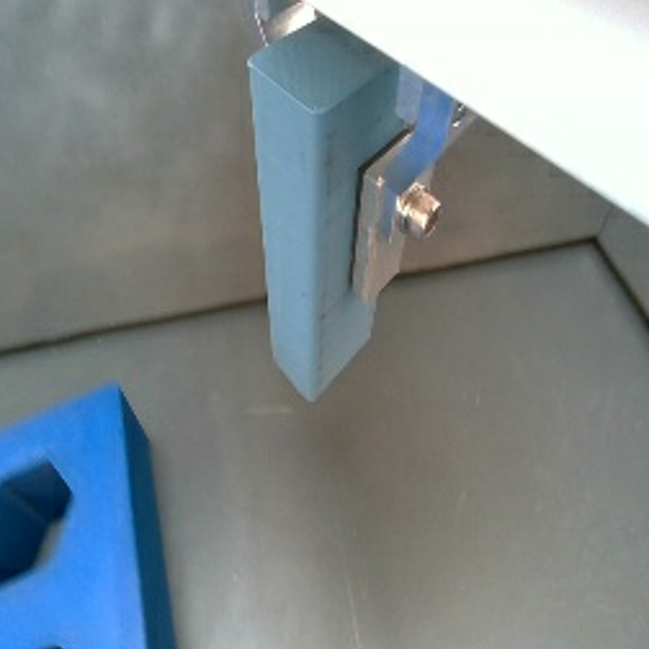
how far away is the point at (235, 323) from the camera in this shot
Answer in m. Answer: 0.297 m, roughly.
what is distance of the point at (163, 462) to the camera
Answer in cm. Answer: Approximately 24.6 cm.
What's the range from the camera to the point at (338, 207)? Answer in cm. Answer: The camera is 12.0 cm from the point at (338, 207).
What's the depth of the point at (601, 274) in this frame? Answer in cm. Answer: Roughly 33.0 cm.
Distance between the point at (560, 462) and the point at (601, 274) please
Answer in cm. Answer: Looks like 14.5 cm.
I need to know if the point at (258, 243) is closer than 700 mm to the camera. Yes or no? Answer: yes
